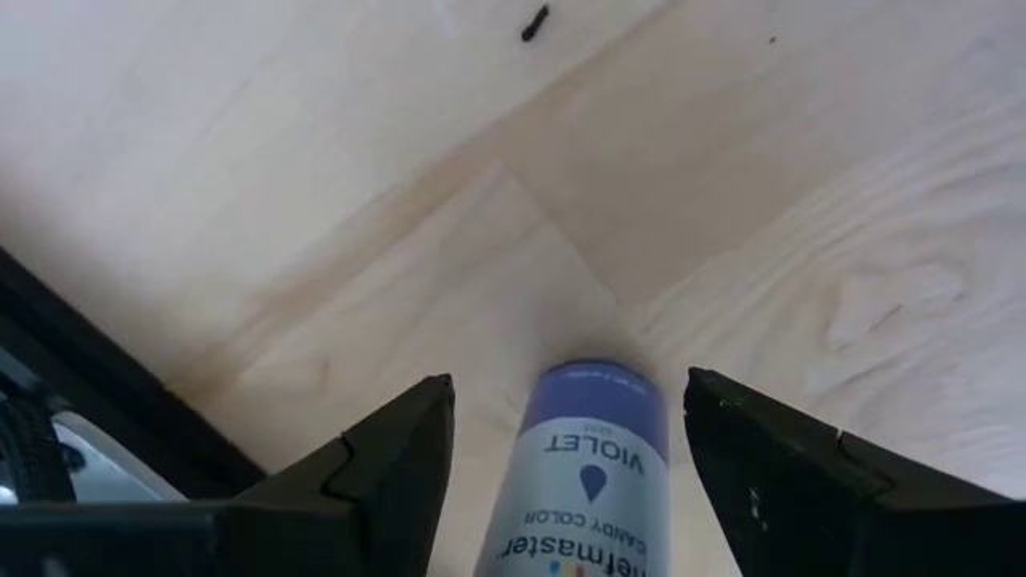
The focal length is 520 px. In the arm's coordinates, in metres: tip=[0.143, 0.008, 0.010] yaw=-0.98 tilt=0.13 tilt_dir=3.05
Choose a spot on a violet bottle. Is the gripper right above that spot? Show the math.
Violet bottle: pixel (585, 483)
Where the gripper would land: (565, 331)
Gap right in the picture ≈ 0.004 m
Gap up in the picture ≈ -0.010 m
Picture right, in the arm's axes = (cos(yaw), sin(yaw)) = (cos(-0.98), sin(-0.98)) = (0.557, -0.830)
Picture up, in the arm's axes = (-sin(yaw), cos(yaw)) = (0.830, 0.557)
Move = gap right * picture right + gap up * picture up = 0.004 * (0.557, -0.830) + (-0.010) * (0.830, 0.557) = (-0.006, -0.009) m
Goal = tip + move = (0.143, 0.008) + (-0.006, -0.009) = (0.137, -0.001) m
Distance to move = sqrt((-0.006)^2 + (-0.009)^2) = 0.011 m
Lined up (within 0.02 m)? 0.011 < 0.02, so yes
